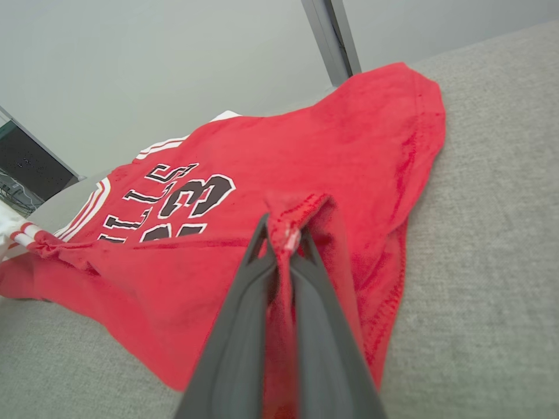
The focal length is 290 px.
[request] Locate a red cloth and estimate the distance from the camera (cm). Format: JSON
[reply] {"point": [262, 175], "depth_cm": 21}
